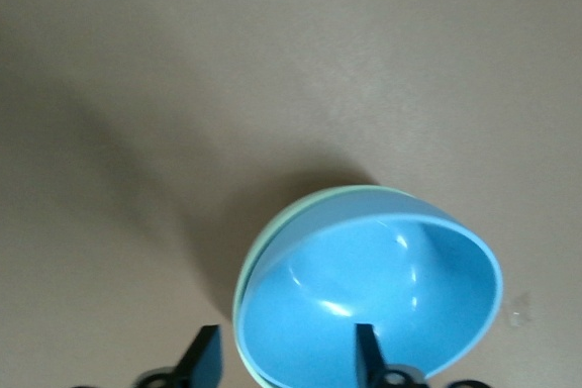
(1) Approach-axis distance from fingertips to the green bowl at (246, 274), please. Use centimeters. Use a full sentence.
Solution: The remaining forward travel before the fingers are even with the green bowl at (246, 274) is 3.9 cm.
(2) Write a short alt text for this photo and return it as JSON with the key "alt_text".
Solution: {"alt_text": "A blue bowl nested in a pale green bowl on a plain beige surface, with black gripper fingers at the bottom edge"}
(3) aim check on the green bowl at (246, 274), tolerance 2 cm
Reply YES or NO.
Solution: NO
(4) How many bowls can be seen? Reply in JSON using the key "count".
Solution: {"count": 2}
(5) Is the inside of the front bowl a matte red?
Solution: No, it's glossy blue.
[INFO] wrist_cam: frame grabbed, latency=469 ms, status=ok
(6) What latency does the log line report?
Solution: 469 ms
